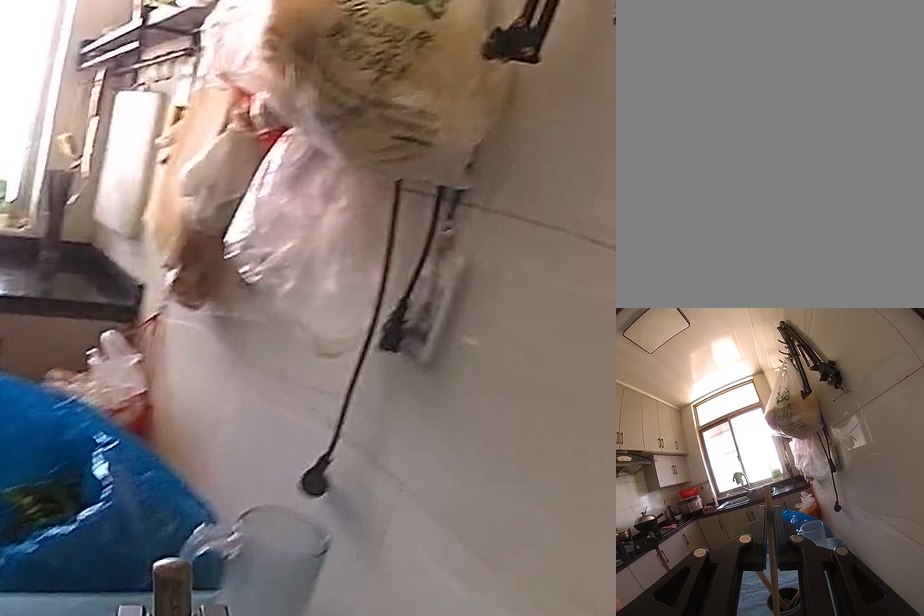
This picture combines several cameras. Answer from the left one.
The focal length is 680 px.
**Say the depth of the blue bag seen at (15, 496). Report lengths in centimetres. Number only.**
81.3

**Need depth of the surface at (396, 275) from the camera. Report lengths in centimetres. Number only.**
74.3

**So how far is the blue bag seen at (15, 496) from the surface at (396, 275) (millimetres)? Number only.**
565

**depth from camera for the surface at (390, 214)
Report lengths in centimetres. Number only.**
75.3

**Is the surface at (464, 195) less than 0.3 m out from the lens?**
no

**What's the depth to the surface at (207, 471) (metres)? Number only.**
1.104

